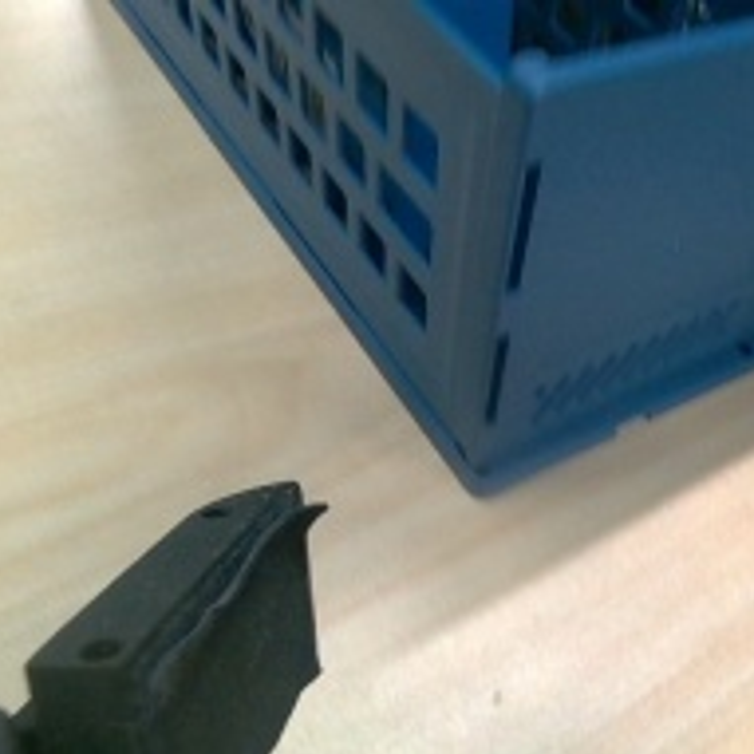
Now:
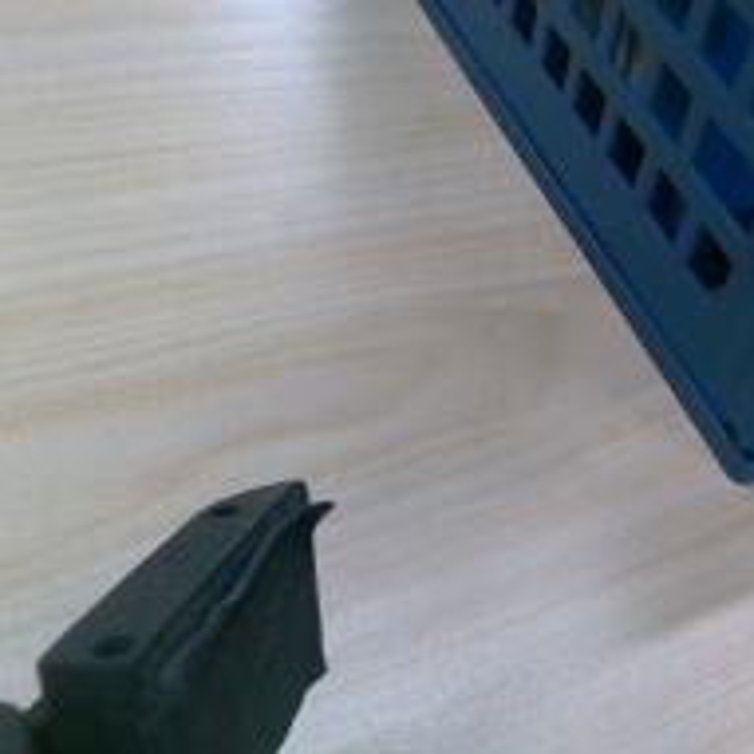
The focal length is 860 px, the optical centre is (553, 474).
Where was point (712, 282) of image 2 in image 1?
[419, 315]
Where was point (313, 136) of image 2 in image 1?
[50, 215]
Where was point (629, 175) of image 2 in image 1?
[342, 221]
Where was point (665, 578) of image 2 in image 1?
[405, 599]
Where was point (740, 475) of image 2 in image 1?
[478, 490]
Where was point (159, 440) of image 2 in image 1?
out of view
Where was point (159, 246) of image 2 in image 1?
out of view
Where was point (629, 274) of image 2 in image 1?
[364, 313]
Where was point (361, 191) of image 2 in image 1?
[99, 264]
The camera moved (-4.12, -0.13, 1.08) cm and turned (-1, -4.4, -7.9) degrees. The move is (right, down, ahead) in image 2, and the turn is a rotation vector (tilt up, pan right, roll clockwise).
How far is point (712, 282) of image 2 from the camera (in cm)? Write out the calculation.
Same point in image 1: (419, 315)
Lens distortion: small
Corrected for the turn = (419, 315) rotated by (1, 4.4, 7.9) degrees = (509, 288)
Shift in x = 509 − 712 = -203 px
Pixels from centre = 509 − 553 = -44 px
Depth = (focal length × move right − pixels from centre × move ahead) ÷ shift = (860 × (-4.12) − (-44) × 1.08) ÷ (-203) = (-3543.2 − (-47.52)) ÷ (-203) = -3495.68 ÷ (-203) = 17.2 cm
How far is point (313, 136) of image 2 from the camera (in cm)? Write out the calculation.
Same point in image 1: (50, 215)
Lens distortion: small
Corrected for the turn = (50, 215) rotated by (1, 4.4, 7.9) degrees = (171, 149)
Shift in x = 171 − 313 = -142 px
Pixels from centre = 171 − 553 = -382 px
Depth = (focal length × move right − pixels from centre × move ahead) ÷ shift = (860 × (-4.12) − (-382) × 1.08) ÷ (-142) = (-3543.2 − (-412.56)) ÷ (-142) = -3130.64 ÷ (-142) = 22.0 cm
